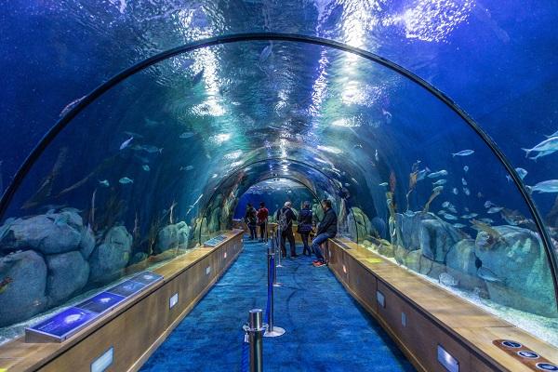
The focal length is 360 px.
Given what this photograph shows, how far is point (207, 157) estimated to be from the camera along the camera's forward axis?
9.10 meters

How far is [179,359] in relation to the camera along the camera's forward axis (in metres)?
4.70

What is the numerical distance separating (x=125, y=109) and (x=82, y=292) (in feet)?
8.41

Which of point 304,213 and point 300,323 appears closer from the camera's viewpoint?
point 300,323

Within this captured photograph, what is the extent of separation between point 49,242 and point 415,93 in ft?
15.7

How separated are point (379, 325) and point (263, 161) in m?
8.97

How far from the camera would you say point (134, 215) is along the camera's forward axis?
6.36 m

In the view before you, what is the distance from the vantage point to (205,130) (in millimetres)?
7137

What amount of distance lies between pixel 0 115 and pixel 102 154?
70.7 inches

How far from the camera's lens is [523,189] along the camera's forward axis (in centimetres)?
335

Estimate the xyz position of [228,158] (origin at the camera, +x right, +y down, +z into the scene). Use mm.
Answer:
(-1476, -799, 10609)

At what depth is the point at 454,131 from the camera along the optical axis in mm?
4449

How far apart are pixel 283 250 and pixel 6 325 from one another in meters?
11.5

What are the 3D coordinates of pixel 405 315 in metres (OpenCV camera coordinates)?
(1.68, 1.73, 4.87)

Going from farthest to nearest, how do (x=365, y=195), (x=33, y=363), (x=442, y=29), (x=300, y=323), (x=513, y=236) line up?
1. (x=365, y=195)
2. (x=300, y=323)
3. (x=513, y=236)
4. (x=442, y=29)
5. (x=33, y=363)

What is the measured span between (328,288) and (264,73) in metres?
5.75

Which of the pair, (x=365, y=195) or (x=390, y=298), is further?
(x=365, y=195)

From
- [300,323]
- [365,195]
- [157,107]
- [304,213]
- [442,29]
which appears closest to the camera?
[442,29]

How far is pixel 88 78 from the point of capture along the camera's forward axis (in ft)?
11.5

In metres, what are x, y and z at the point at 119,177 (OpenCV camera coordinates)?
(-2.36, -0.13, 5.40)

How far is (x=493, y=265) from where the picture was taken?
4309 millimetres

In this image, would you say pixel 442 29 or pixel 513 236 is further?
pixel 513 236

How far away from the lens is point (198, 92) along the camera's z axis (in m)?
5.27
